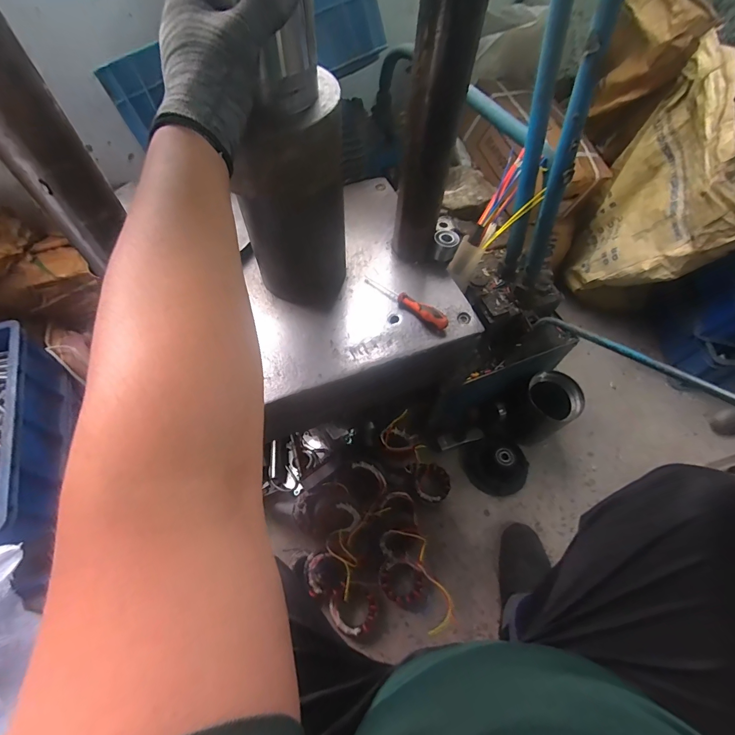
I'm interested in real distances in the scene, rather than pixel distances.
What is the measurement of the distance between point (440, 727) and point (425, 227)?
0.56 meters

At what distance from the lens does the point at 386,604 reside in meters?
0.76

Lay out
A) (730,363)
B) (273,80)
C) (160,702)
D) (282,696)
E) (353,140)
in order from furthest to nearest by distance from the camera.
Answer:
(730,363)
(353,140)
(273,80)
(282,696)
(160,702)

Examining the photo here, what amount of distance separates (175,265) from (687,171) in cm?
104.8

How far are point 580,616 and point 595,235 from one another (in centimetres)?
97.5

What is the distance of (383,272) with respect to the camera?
1.990 ft

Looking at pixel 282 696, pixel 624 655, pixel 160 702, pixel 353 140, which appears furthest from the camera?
pixel 353 140

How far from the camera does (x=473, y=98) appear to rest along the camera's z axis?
623 millimetres

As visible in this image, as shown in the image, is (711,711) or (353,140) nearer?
(711,711)

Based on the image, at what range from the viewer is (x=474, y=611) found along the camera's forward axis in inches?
30.58

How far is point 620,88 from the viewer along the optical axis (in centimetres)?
90.6

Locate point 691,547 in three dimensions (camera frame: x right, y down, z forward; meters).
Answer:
(0.328, 0.182, 0.381)

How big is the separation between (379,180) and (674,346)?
3.084 ft

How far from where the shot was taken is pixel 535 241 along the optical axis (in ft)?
1.97

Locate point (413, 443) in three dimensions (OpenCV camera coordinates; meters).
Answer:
(0.102, 0.170, 0.842)

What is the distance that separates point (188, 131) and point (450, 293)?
41.8 cm

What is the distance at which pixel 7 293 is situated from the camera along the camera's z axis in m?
0.84

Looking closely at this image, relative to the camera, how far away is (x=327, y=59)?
0.61 m

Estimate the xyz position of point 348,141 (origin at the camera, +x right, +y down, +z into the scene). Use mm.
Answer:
(-39, -471, 784)

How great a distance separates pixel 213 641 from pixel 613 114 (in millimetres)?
1315

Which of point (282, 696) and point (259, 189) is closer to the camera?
point (282, 696)

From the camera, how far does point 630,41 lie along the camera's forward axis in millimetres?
826

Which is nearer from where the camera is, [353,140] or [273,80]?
[273,80]
